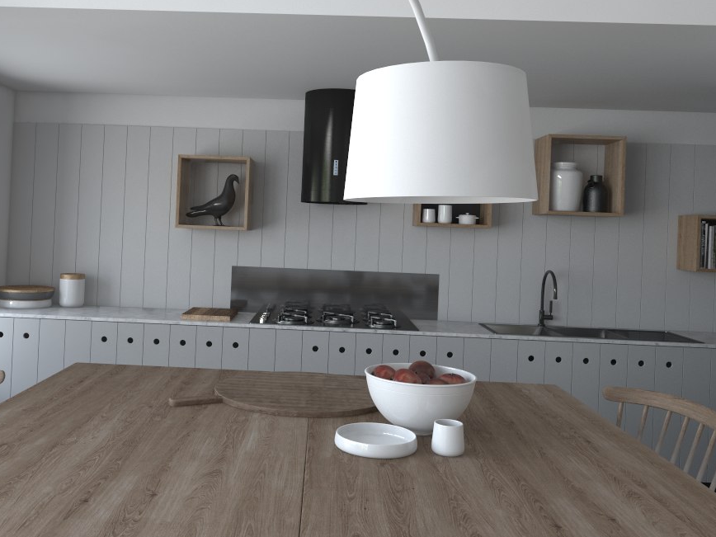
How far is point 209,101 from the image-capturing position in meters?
4.67

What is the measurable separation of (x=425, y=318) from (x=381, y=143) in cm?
329

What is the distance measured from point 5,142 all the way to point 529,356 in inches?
139

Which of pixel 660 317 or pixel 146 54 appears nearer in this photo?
pixel 146 54

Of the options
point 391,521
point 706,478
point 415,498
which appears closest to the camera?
point 391,521

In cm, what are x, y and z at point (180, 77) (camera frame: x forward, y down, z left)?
(404, -109, 102)

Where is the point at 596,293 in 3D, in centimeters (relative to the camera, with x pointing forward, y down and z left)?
(484, 15, -152)

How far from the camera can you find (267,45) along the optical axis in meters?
3.29

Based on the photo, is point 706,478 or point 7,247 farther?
point 7,247

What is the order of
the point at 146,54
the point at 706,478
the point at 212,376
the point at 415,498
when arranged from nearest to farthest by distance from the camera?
the point at 415,498 < the point at 212,376 < the point at 146,54 < the point at 706,478

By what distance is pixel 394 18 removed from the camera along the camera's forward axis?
283cm

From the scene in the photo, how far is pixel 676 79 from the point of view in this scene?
3.85 meters

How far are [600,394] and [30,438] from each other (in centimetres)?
331

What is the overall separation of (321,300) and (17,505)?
133 inches

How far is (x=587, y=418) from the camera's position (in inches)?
94.4

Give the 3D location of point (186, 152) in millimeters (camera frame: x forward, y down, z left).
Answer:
(4665, -760, 1127)

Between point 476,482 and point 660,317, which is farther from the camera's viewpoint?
point 660,317

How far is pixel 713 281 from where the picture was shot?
4867mm

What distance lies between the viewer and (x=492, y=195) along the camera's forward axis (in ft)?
5.07

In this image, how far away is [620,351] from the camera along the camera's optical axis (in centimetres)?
428

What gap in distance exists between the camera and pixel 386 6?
2805mm

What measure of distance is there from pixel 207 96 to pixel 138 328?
1.59m

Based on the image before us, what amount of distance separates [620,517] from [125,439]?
3.85 feet
